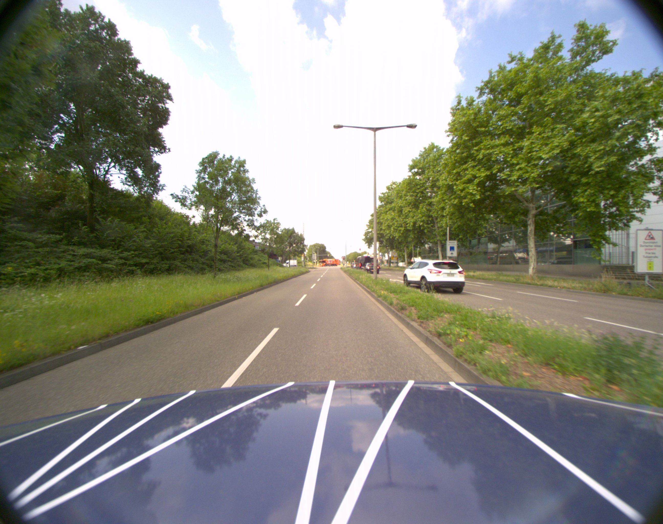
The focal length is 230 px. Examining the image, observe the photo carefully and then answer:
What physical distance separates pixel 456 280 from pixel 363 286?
634 cm

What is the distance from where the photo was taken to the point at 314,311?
801cm

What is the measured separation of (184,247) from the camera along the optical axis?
19626mm

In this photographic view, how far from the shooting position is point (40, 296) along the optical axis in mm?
7247

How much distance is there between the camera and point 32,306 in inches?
261

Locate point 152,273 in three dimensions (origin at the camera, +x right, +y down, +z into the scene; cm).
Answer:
(-1124, 54, 1454)

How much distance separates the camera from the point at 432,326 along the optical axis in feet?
17.1

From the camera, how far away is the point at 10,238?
9699 mm

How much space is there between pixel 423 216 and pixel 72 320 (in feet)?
96.4

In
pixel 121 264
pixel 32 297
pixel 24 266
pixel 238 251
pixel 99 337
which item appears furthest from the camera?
pixel 238 251

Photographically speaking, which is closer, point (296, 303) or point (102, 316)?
point (102, 316)

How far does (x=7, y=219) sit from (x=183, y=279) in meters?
7.75

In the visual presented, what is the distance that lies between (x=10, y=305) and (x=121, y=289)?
337 cm

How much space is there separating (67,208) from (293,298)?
1326 centimetres

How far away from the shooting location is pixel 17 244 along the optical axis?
10.4m

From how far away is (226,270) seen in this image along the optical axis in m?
20.5

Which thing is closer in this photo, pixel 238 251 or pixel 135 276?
pixel 135 276

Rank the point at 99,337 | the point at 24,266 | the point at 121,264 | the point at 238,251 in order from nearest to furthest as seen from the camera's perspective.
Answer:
the point at 99,337
the point at 24,266
the point at 121,264
the point at 238,251

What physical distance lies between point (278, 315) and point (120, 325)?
3894 millimetres

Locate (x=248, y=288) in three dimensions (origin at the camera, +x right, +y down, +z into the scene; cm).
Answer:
(-475, 133, 1317)

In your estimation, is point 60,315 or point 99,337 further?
point 60,315

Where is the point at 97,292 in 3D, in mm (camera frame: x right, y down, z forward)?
(-9712, 1140, 9625)

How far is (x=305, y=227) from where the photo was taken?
66864mm
